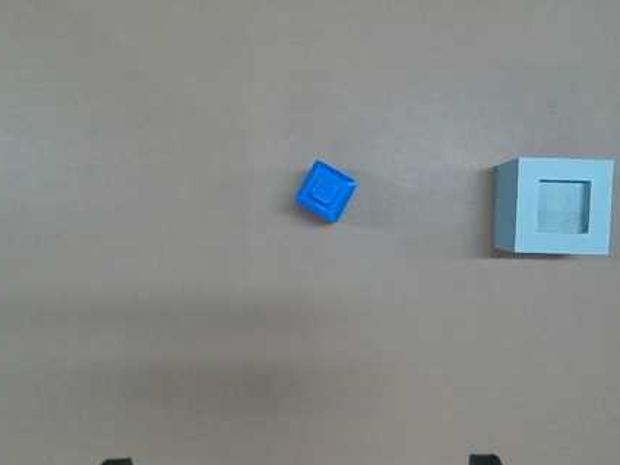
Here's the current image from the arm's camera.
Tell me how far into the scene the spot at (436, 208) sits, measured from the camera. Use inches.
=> 24.0 inches
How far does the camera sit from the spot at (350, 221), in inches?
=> 24.2 inches
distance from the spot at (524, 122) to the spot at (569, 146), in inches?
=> 2.2 inches
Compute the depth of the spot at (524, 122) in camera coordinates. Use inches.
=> 23.7 inches
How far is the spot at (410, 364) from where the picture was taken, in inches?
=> 24.2 inches
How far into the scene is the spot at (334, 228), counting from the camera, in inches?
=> 24.3 inches
